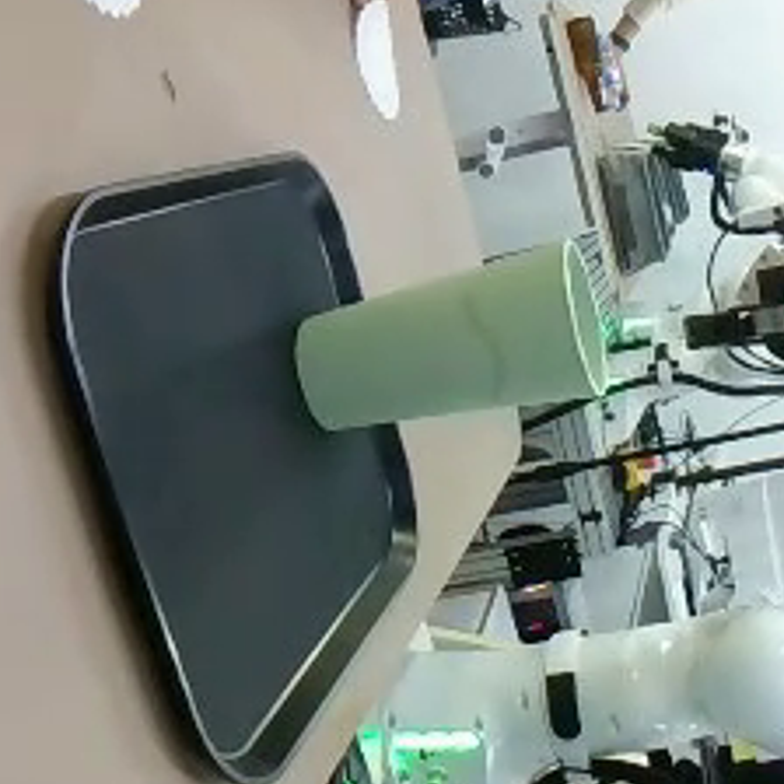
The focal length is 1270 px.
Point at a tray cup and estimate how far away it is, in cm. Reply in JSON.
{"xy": [456, 337], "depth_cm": 65.0}
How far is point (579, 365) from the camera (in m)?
0.643
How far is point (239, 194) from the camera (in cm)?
63.7
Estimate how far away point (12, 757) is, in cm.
39.0
